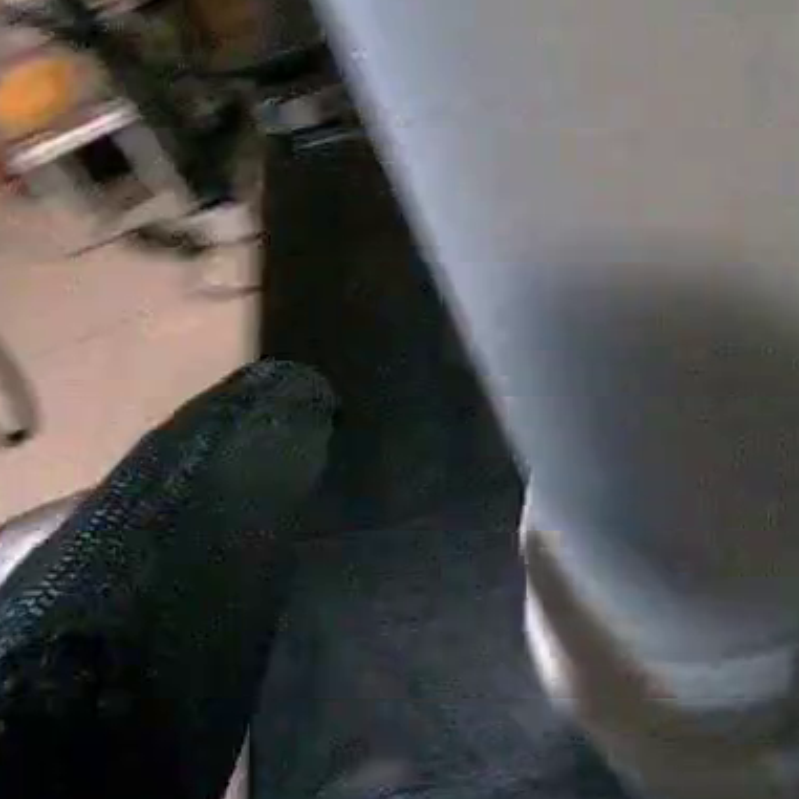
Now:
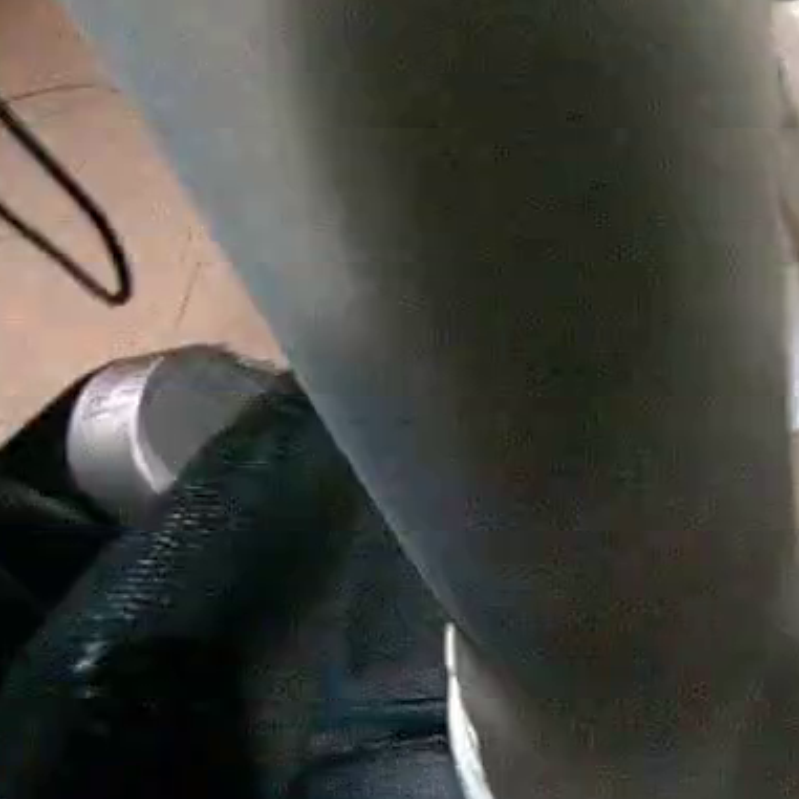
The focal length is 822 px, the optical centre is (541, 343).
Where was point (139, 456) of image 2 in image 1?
hidden
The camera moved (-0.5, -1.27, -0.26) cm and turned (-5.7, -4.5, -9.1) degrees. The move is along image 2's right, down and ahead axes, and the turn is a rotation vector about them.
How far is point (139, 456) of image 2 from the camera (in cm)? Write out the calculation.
Match in image 1: hidden, so can't triangulate
Depth by eye ≈ 28.7 cm
